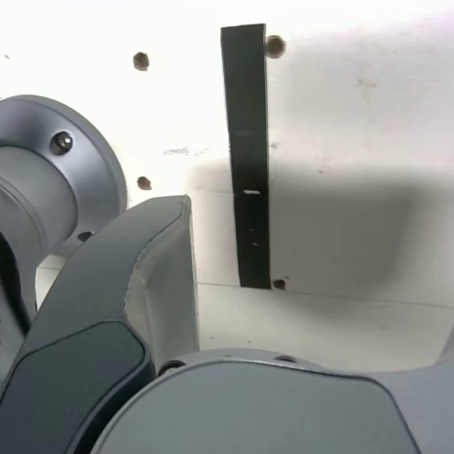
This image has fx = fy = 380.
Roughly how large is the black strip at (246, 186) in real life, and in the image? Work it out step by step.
Real size: about 14.8 cm
Opposite edges: (242, 27), (249, 287)
Apparent size = sqrt((249 - 242)^2 + (287 - 27)^2) = 260 px
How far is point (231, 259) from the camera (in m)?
0.24
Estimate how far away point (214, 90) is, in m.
0.18
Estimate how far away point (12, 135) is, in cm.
20.3
